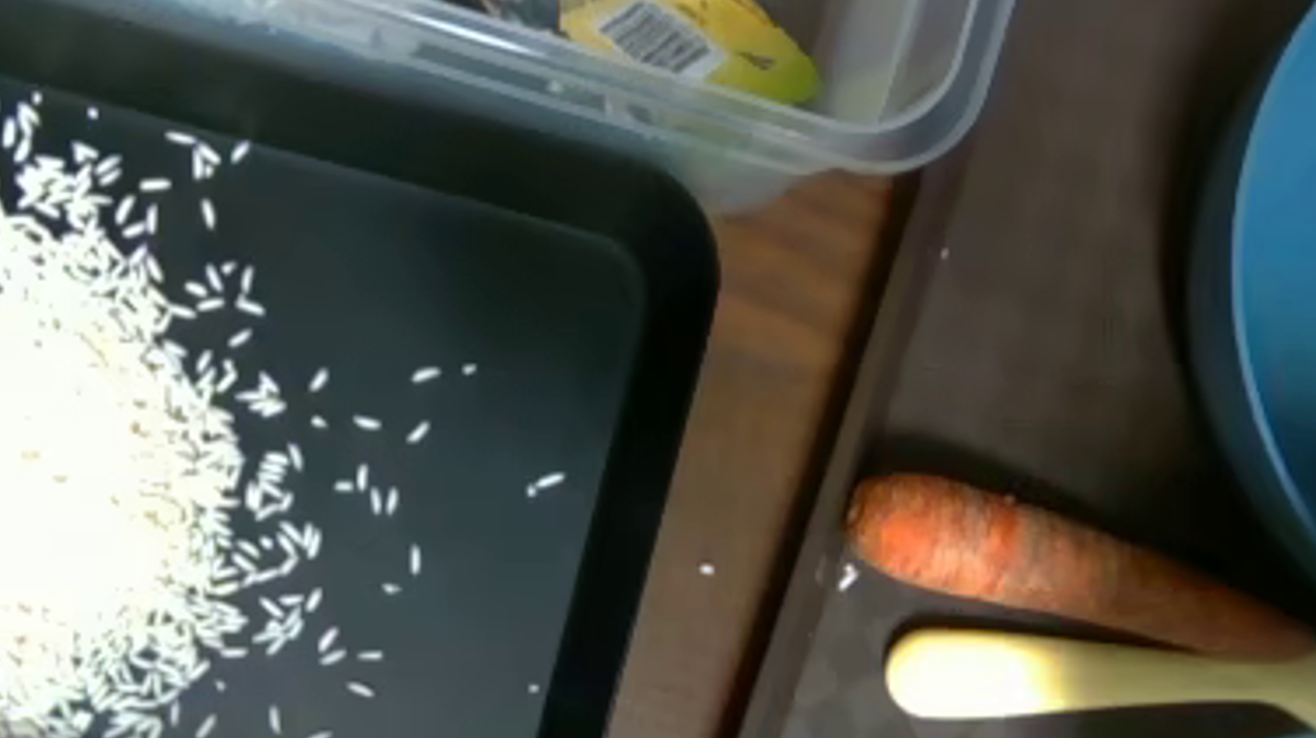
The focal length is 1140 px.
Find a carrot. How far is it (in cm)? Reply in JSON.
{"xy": [957, 540], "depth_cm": 26.9}
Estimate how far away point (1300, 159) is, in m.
0.30
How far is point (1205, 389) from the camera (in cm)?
28.4
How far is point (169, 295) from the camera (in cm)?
27.7
